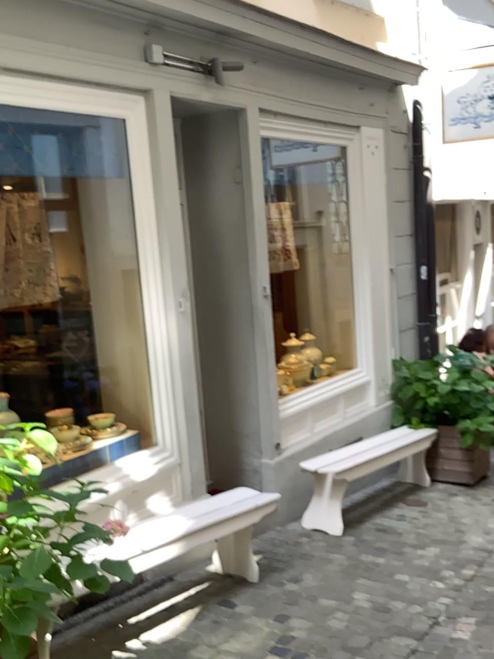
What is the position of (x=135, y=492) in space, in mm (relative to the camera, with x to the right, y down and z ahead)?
(-582, 846, 4303)

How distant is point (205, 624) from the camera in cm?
386

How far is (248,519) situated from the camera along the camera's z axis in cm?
419

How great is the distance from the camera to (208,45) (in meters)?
4.87

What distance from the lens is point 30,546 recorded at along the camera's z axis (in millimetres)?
2444

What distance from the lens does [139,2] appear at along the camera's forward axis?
4138 millimetres

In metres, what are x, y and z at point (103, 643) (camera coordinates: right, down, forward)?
(-0.64, 1.41, 3.67)

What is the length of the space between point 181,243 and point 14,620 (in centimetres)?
293

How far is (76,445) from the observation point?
4279mm

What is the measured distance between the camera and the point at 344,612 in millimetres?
4060

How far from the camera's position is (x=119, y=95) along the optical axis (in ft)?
14.2

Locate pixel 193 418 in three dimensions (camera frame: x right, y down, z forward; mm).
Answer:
(-307, 509, 4762)

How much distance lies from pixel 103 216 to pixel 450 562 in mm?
2795

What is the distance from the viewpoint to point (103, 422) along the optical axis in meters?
4.76
